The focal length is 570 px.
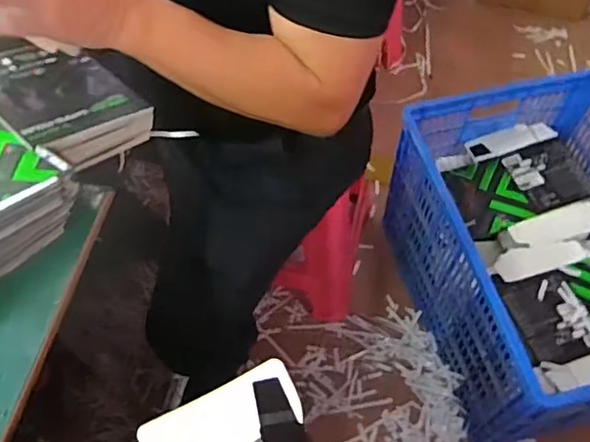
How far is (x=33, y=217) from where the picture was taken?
1.979ft

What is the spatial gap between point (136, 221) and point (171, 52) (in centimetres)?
75.3

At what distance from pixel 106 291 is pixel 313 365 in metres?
0.51

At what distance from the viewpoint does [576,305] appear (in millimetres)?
1109

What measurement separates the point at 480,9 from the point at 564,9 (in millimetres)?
302

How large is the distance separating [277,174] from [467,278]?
0.48 metres

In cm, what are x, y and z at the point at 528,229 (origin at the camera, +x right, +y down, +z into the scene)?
(50.8, 2.0, 122.0)

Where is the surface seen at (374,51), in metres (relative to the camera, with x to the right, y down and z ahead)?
(0.091, -0.189, 0.659)

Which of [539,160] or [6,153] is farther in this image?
[539,160]

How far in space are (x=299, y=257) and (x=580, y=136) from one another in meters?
0.75

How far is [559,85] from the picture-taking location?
1316 millimetres

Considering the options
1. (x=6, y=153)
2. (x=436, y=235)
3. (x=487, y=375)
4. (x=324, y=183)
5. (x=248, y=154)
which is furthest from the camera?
(x=436, y=235)

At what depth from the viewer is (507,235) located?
1.22 meters

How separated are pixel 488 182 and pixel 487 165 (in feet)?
0.20

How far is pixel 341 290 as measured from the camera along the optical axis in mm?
1299

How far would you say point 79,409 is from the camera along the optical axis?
1.21 metres

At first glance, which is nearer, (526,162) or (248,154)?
(248,154)

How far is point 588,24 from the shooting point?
2.02 m

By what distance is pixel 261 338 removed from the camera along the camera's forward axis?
139.3 cm

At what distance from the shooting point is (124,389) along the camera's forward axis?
4.342 feet

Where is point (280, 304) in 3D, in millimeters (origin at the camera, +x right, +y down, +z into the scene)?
(-34, 214, 1437)

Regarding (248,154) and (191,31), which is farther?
(248,154)

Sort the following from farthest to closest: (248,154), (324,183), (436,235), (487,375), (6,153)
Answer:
(436,235), (487,375), (324,183), (248,154), (6,153)
